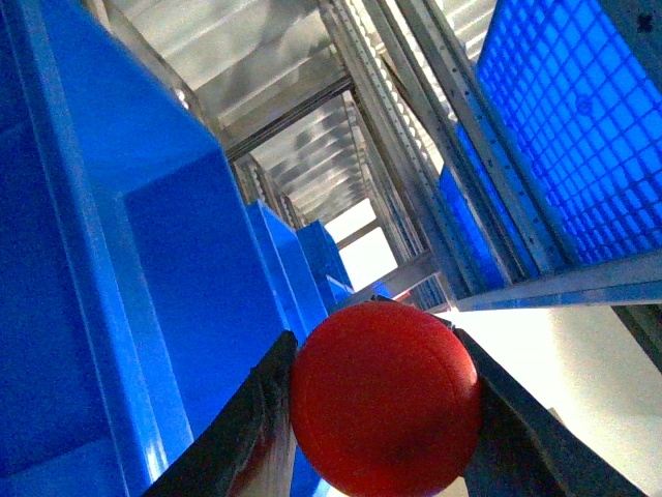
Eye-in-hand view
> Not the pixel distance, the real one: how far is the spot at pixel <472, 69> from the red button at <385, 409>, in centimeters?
59.8
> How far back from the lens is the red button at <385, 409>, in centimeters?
7.6
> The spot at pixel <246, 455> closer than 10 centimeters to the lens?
yes
